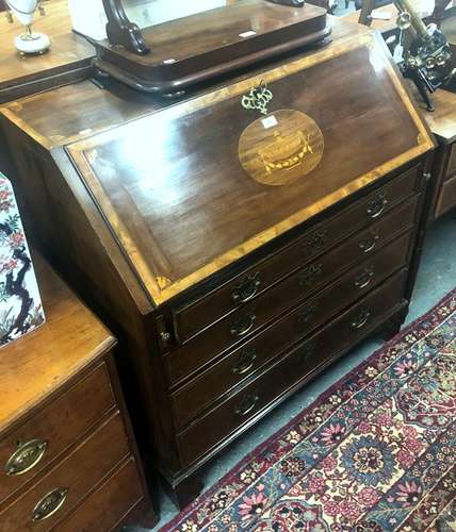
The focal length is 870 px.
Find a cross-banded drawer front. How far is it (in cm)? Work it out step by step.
Pixel: (286, 294)
Edge pixels: (168, 372), (416, 209)
Span in pixels = sqrt((416 - 168)^2 + (372 - 209)^2) = 297 px
True span ≈ 69.8 cm
Distance from the camera = focal length * true span / span in pixels = 870 * 69.8 / 297 = 204.5 cm
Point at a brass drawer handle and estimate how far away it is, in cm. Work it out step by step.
Pixel: (26, 458)
Edge pixels: (6, 474), (46, 442)
Span in pixels = sqrt((46 - 6)^2 + (474 - 442)^2) = 51 px
True span ≈ 9.9 cm
Distance from the camera = focal length * true span / span in pixels = 870 * 9.9 / 51 = 168.9 cm
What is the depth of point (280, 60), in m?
1.991
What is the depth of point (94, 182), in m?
1.722
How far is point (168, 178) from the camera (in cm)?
180.1
